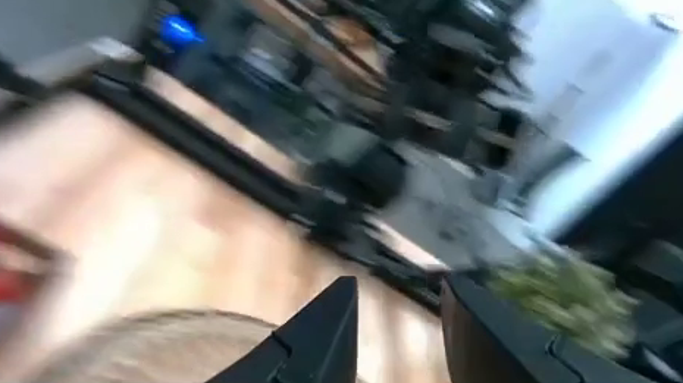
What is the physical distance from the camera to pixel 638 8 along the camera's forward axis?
4.154 meters

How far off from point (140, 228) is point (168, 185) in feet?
0.288

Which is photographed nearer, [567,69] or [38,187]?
[38,187]

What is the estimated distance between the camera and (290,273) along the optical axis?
565 mm

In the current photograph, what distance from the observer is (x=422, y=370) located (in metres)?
0.590

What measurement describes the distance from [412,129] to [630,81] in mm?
4552

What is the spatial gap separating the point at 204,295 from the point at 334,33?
65.27 inches

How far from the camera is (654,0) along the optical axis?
13.502ft

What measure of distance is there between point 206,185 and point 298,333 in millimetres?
540

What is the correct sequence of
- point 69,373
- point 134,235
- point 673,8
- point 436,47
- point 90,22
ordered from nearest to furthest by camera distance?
point 69,373
point 134,235
point 436,47
point 90,22
point 673,8

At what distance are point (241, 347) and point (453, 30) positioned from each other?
37.4cm

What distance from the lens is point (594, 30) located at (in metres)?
4.272

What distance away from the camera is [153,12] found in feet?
7.509

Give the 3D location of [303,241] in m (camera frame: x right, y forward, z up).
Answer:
(-0.051, 0.641, -0.068)

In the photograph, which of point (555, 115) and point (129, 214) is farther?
point (555, 115)

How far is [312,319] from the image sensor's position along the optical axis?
81 millimetres

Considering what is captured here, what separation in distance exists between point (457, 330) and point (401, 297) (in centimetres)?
62.7

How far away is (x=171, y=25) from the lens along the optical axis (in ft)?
7.389

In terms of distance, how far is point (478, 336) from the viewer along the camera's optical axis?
7.9cm

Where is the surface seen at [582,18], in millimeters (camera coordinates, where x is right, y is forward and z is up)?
(2181, 4282, 1567)

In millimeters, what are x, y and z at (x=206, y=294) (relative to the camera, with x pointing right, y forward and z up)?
(-129, 454, -98)

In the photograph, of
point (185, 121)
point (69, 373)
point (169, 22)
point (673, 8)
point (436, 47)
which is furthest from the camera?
point (673, 8)

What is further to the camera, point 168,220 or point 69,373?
point 168,220
